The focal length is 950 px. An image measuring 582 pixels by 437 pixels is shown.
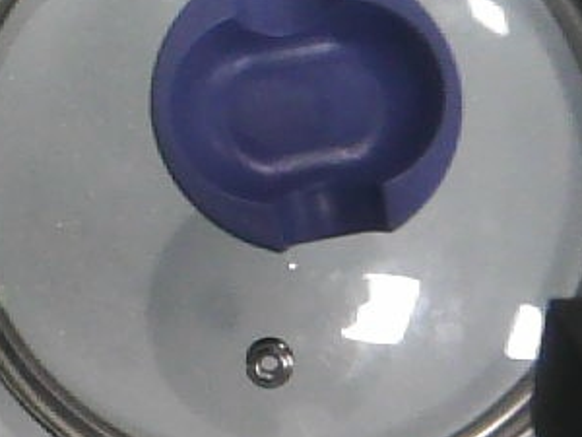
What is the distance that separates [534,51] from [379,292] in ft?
0.244

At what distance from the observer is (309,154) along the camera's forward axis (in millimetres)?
190

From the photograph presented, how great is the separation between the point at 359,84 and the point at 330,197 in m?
0.025

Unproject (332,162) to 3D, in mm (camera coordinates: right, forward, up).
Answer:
(8, 190, 11)

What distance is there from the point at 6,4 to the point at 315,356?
0.118 meters

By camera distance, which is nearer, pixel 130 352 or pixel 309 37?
pixel 309 37

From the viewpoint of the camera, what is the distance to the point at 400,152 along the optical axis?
0.187m

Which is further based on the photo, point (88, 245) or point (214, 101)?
point (88, 245)

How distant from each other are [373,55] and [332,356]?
0.256 ft

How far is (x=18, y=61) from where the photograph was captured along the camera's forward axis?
238 mm

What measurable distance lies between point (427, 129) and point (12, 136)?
109 millimetres

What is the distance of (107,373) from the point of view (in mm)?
230

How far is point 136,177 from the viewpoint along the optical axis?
0.237 m

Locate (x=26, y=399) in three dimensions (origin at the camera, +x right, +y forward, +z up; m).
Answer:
(-0.061, 0.224, -0.042)

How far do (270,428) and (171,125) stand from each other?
0.085 m

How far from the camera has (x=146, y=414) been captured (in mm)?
230

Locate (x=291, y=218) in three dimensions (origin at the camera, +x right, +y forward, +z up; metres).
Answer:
(0.000, 0.186, 0.000)

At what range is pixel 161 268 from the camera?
234 millimetres

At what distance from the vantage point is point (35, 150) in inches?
9.27

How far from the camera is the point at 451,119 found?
7.29 inches

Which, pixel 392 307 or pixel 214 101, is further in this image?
pixel 392 307
